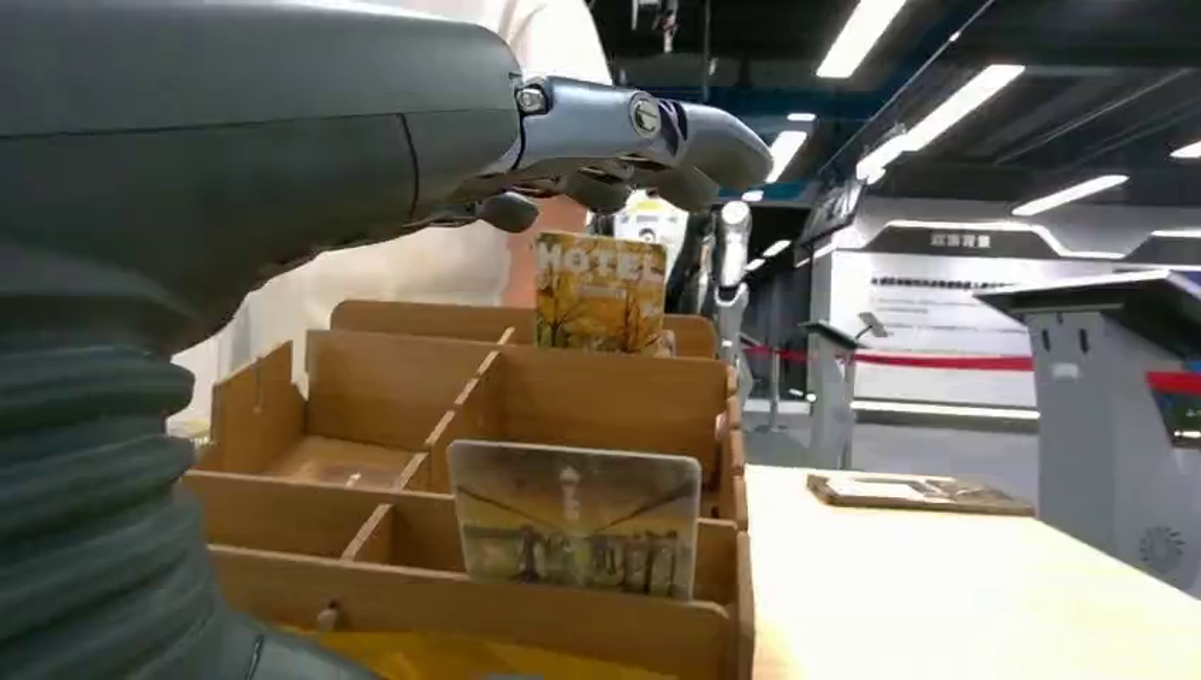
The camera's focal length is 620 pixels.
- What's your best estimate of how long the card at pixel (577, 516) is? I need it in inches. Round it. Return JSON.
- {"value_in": 2}
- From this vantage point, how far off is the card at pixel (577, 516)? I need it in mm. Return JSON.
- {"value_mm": 133}
